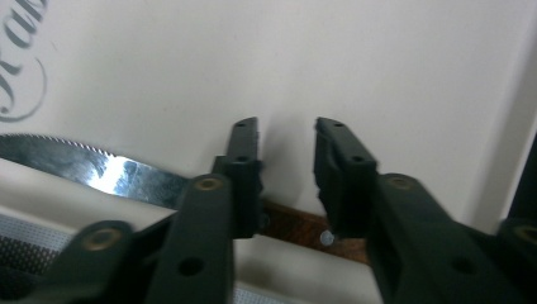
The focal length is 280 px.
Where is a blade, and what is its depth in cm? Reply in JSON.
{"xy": [119, 176], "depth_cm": 11.3}
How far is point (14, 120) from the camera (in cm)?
10.8
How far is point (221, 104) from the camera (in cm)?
11.7
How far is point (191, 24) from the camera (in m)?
0.115
